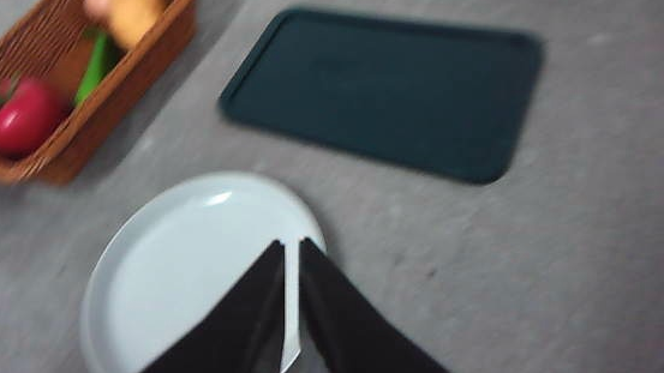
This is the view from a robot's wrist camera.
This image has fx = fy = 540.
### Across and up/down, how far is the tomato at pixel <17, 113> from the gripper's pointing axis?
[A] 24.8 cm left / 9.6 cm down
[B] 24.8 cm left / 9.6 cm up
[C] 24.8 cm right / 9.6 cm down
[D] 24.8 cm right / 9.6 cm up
A

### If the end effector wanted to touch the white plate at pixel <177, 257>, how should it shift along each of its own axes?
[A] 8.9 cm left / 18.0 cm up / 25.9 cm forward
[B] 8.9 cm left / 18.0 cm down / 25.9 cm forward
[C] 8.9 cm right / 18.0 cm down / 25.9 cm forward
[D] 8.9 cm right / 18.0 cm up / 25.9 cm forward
B

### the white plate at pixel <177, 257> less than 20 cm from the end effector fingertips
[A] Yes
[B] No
B

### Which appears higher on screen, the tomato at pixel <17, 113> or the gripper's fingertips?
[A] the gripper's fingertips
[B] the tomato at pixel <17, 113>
B

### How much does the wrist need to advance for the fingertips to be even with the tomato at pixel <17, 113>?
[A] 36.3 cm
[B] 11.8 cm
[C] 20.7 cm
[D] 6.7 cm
A

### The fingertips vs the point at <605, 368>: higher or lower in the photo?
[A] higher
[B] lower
A

